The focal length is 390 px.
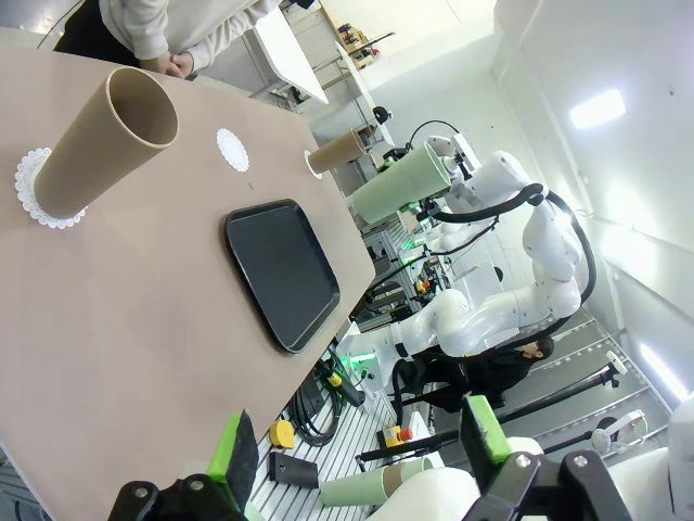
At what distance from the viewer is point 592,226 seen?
384.0 centimetres

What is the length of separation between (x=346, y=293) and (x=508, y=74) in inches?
181.13

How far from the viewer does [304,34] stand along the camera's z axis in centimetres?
370.8

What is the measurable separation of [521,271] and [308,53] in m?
3.456

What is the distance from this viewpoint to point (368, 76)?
3.826 m

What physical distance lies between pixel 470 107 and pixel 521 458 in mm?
5443

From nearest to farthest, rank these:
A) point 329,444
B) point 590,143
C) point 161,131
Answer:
point 161,131
point 329,444
point 590,143

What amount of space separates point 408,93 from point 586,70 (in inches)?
88.14

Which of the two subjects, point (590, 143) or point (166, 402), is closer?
point (166, 402)

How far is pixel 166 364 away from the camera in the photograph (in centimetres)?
40.3

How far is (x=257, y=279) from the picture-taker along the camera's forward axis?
0.638 meters

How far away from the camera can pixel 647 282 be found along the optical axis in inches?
116.29

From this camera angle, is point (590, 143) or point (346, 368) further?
point (590, 143)

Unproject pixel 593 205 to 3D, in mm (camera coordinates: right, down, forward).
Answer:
(2698, -638, 3638)

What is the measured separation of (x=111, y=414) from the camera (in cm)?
31.0

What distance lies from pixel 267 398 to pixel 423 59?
4.052 meters

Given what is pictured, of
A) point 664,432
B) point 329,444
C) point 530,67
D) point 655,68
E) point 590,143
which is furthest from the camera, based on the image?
point 530,67

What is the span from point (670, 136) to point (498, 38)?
8.322 feet

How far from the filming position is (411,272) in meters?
2.750

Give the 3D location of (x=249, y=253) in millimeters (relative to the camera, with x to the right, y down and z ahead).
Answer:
(-160, -19, 646)

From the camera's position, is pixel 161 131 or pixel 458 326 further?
pixel 458 326

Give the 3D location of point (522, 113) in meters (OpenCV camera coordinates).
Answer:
(2.302, -1.964, 4.493)

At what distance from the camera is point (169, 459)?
347 mm
